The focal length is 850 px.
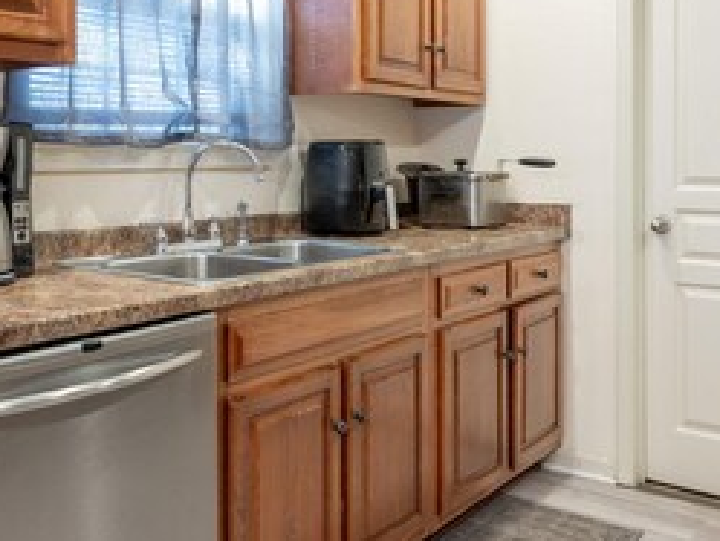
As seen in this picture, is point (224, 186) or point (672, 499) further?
point (672, 499)

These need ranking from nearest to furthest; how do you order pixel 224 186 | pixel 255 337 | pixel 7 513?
pixel 7 513
pixel 255 337
pixel 224 186

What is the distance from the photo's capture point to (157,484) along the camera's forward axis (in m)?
1.68

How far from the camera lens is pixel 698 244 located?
10.5 ft

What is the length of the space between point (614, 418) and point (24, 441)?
2.46 metres

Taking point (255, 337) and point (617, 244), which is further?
point (617, 244)

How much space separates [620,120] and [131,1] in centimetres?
185

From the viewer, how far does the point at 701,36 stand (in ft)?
10.1

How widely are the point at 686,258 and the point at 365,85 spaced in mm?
1376

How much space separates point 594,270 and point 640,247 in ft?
0.63

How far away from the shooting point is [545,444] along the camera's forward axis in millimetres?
3338

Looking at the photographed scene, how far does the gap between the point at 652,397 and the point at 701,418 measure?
0.18 m

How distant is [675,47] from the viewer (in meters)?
3.14

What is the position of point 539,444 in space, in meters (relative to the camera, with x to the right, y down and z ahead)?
(0.64, 0.61, 3.29)

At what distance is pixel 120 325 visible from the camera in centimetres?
158

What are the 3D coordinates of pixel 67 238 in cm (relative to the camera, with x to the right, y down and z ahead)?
(-77, -9, 220)

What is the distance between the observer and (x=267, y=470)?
2007 millimetres

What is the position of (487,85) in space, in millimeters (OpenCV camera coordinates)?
(516, -771, 3472)

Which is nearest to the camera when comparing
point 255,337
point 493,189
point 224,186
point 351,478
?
point 255,337

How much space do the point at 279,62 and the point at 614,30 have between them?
1288mm

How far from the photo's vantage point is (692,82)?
10.2 ft

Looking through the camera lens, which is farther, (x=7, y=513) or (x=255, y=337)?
(x=255, y=337)

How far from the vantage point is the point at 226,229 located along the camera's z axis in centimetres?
268
